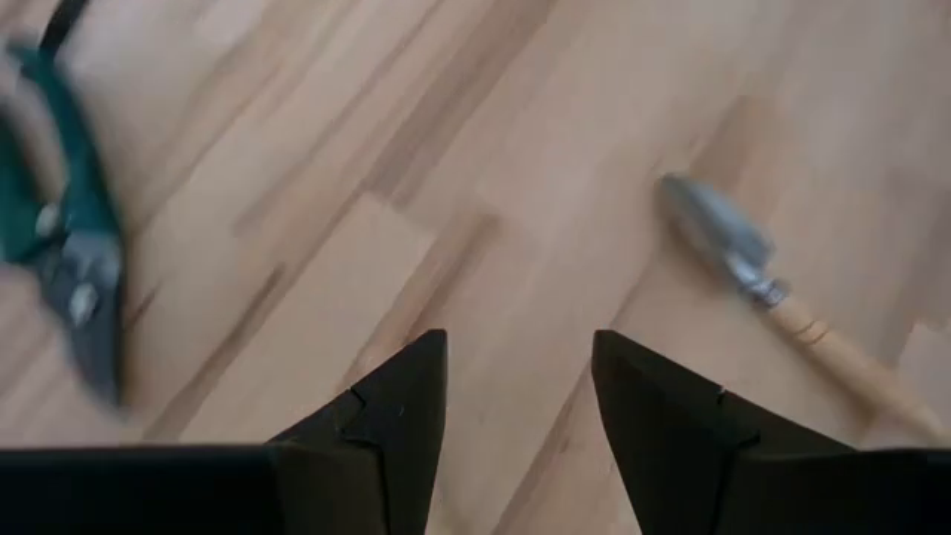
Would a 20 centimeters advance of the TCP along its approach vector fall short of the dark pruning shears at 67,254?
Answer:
No
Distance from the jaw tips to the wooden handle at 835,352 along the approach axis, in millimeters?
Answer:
105 millimeters.
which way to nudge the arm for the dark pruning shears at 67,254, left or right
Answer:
Confirmed: left.
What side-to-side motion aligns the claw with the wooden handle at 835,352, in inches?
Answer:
For the wooden handle at 835,352: 6.3 inches to the right.
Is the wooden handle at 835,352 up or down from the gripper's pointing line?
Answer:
In the gripper's own frame, the vertical direction toward the wooden handle at 835,352 is down.
